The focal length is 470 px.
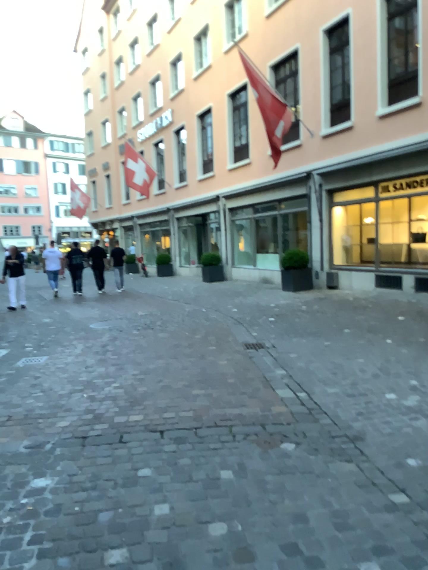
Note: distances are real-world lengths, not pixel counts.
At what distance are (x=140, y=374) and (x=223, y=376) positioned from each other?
0.87m

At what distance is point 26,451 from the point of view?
10.2 ft

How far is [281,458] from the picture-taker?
288 centimetres

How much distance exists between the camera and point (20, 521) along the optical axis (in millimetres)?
2266

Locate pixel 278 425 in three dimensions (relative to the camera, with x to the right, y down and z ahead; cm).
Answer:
(48, 107, 341)

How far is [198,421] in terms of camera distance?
3.51 m

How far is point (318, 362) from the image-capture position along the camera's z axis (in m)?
4.87

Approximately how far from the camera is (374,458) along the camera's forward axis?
284 centimetres

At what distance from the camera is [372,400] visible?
3.81m

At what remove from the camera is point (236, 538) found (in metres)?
2.09

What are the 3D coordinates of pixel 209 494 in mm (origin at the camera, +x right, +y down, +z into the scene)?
(-18, 1129, 2447)

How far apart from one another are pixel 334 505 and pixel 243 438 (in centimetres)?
93

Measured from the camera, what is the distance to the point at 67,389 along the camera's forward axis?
4449 millimetres

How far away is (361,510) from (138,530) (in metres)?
1.09

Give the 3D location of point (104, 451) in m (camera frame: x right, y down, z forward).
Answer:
(-0.70, 1.12, 3.01)
